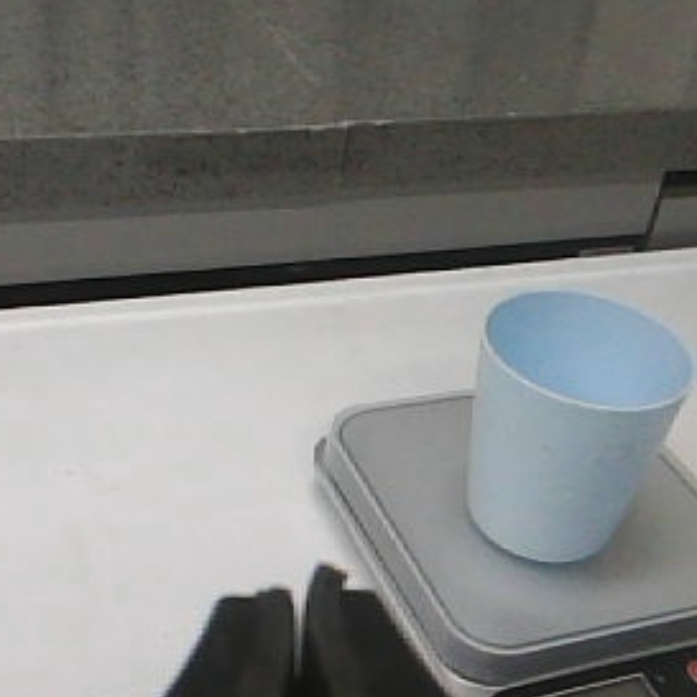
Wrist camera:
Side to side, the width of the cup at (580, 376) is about 2.6 inches.
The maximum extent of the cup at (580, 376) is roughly 3.9 inches.
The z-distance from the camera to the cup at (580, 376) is 18.8 inches.
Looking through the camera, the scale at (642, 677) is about 17.7 inches away.
